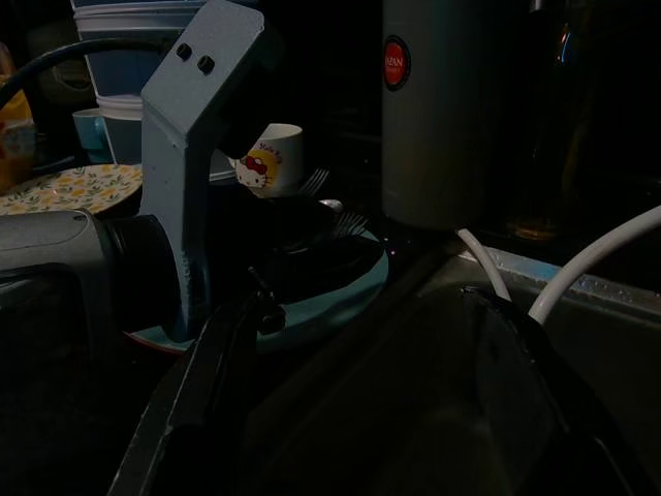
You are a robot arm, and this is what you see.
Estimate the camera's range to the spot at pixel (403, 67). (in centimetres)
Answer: 38.4
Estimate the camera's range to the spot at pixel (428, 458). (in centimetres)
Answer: 41.9
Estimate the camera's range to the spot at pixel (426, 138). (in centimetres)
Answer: 39.7
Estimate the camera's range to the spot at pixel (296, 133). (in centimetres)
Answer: 48.4
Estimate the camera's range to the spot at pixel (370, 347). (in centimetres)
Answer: 33.0
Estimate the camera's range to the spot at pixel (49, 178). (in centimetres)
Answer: 56.0
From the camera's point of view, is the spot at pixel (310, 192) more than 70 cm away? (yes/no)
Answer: No.
